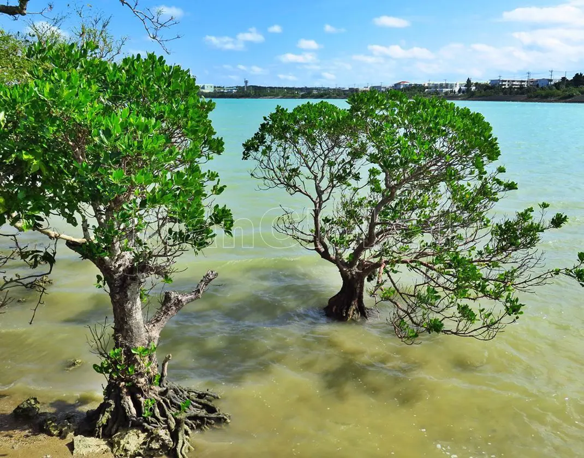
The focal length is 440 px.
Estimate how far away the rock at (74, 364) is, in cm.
809.4
